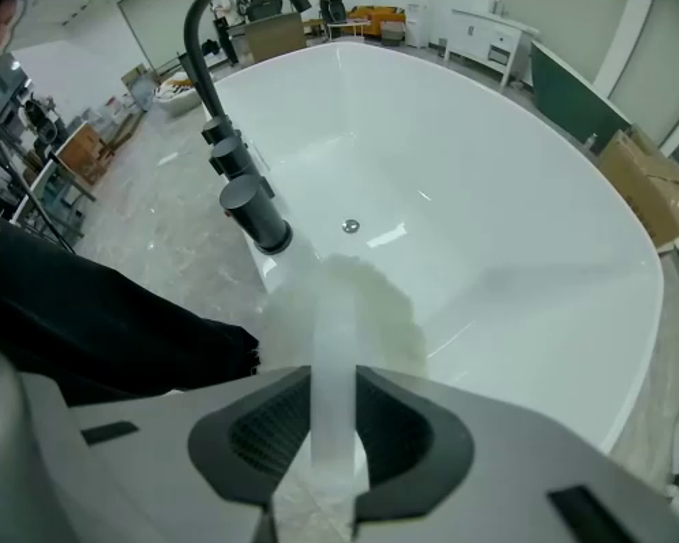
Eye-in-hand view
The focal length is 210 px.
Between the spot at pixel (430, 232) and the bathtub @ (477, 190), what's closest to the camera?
The bathtub @ (477, 190)
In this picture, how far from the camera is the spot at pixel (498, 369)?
Approx. 19.1 inches
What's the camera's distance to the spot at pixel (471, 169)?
Approx. 22.4 inches
